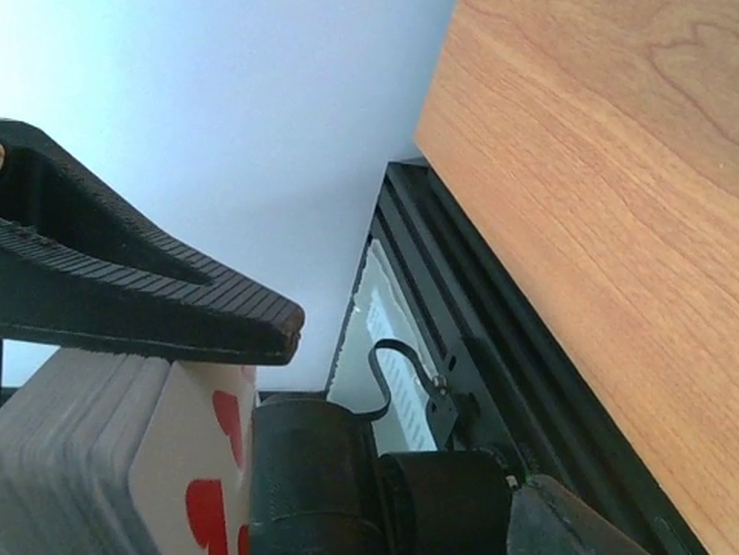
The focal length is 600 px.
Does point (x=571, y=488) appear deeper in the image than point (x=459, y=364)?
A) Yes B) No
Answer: B
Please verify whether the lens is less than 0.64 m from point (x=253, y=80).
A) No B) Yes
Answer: B
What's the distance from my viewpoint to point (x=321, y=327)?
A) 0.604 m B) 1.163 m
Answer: A
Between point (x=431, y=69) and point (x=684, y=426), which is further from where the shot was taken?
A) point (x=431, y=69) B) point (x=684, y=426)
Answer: A
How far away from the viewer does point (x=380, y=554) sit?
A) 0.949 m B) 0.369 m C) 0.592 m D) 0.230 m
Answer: D
